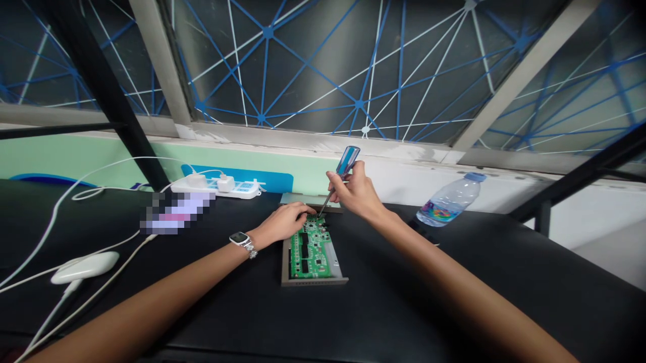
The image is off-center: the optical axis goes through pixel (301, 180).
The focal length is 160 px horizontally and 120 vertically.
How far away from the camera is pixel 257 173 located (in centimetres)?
49.1

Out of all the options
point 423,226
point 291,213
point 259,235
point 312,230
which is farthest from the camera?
point 423,226

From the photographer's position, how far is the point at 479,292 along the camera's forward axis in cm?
19.6

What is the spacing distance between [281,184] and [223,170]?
18.4 centimetres

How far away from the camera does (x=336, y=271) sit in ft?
0.912

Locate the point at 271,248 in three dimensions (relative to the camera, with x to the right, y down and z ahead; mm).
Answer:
(-58, 174, 305)

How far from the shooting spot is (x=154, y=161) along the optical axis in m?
0.449

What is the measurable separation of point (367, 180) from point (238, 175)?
1.277ft

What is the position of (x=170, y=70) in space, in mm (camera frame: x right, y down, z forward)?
(-316, -348, 381)

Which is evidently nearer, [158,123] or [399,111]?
[399,111]

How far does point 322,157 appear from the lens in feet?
1.563

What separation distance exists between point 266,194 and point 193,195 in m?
0.193

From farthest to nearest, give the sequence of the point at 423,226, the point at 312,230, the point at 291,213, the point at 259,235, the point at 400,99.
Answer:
the point at 423,226, the point at 400,99, the point at 312,230, the point at 291,213, the point at 259,235

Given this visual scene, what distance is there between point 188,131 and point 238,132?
149mm

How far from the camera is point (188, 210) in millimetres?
403

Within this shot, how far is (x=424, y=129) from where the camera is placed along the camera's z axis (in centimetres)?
45.9

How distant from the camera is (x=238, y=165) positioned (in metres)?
0.462

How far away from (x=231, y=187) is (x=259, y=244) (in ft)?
0.852

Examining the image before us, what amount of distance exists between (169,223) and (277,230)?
10.98 inches

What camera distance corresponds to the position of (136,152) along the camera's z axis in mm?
420

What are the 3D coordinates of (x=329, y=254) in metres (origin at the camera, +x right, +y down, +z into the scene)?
(0.052, 0.190, 0.308)

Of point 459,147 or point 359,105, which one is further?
point 459,147

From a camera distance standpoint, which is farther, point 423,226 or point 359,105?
point 423,226
